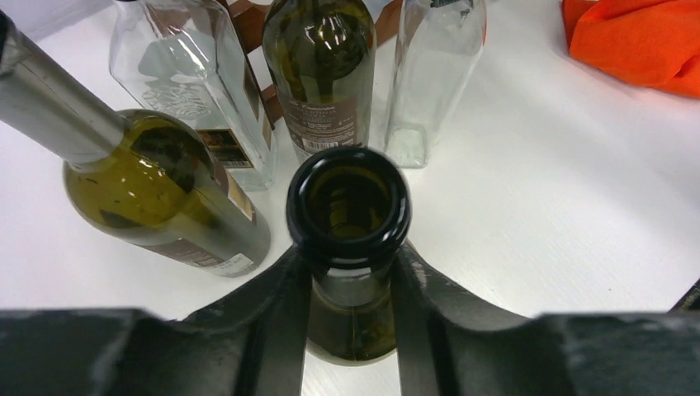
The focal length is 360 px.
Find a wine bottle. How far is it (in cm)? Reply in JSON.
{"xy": [152, 190], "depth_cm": 17.6}
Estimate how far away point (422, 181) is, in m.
0.39
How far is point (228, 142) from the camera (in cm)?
28.0
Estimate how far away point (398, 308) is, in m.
0.12
